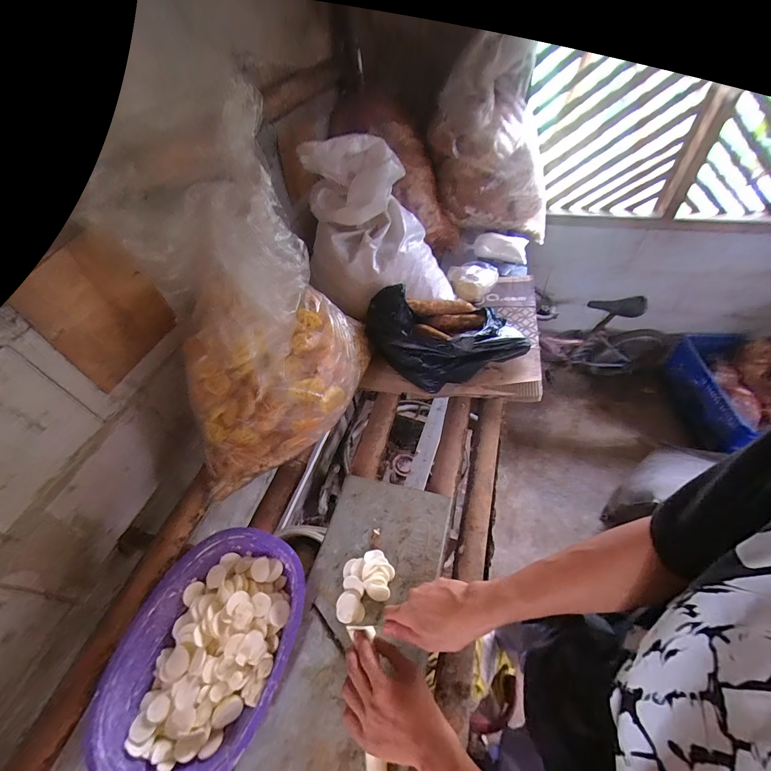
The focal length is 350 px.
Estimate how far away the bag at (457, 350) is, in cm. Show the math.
Edges: (369, 305), (532, 347)
Physical size ~ 39.5 cm
Size in pixels = sqrt((532 - 369)**2 + (347 - 305)**2) = 168 px
Depth = focal length * physical size / size in pixels = 350 * 39.5 / 168 = 82.3 cm
